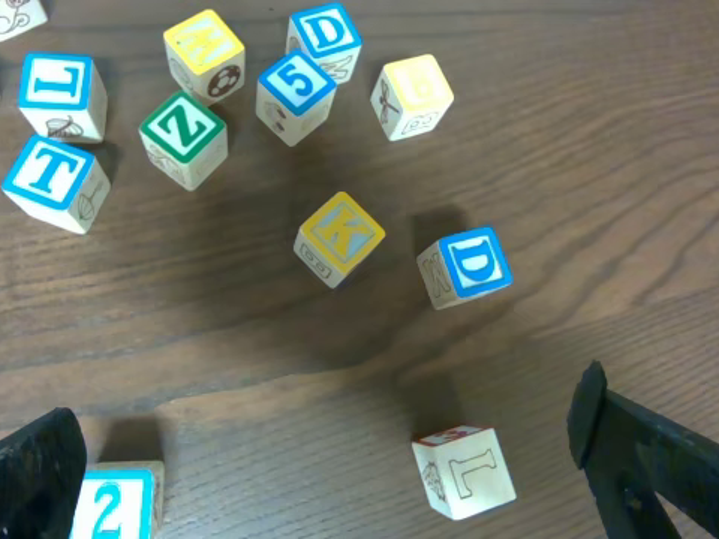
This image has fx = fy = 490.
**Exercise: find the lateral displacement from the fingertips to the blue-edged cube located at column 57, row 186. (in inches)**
Roughly 4.5 inches left for the blue-edged cube located at column 57, row 186.

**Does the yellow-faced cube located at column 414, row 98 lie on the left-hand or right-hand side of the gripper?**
Right, I think.

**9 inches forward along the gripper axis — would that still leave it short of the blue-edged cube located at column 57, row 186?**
no

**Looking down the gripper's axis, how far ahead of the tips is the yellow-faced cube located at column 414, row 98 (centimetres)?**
About 19.5 centimetres along the axis.

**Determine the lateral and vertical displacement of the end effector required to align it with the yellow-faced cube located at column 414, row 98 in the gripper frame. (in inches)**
The in-plane displacement from the gripper axis to the yellow-faced cube located at column 414, row 98 amounts to 1.9 inches right and 1.8 inches up.

